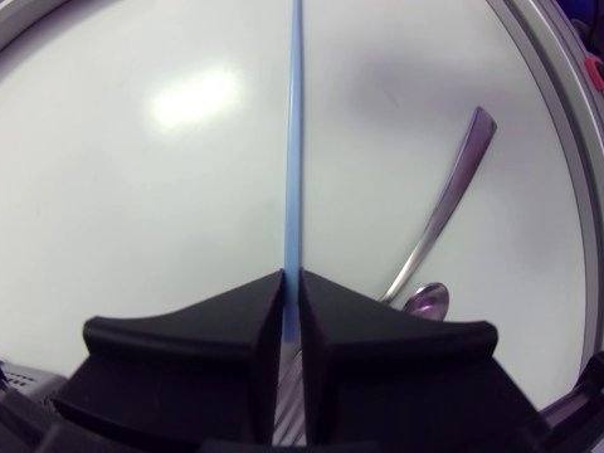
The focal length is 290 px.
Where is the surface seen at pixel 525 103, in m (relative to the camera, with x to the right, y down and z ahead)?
(0.157, -0.081, 0.139)

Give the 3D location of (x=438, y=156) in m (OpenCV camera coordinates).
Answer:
(0.068, -0.033, 0.127)

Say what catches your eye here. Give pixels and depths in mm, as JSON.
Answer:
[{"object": "thin blue stick", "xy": [293, 126], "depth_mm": 118}]

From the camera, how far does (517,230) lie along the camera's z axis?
0.13m

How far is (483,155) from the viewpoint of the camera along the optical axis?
131 millimetres

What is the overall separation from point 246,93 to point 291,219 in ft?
0.20

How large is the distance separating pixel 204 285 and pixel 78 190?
7.8cm

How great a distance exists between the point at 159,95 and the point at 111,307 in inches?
4.02

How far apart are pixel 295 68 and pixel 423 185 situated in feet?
0.27

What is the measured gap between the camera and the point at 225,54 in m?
0.12

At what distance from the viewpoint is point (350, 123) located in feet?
0.40

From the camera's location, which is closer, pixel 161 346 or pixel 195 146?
pixel 161 346

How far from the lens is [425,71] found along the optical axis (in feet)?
0.42

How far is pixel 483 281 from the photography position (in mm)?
129

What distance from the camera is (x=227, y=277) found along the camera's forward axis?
11.4 centimetres

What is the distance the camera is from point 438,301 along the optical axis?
0.11m

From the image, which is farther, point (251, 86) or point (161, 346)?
point (251, 86)
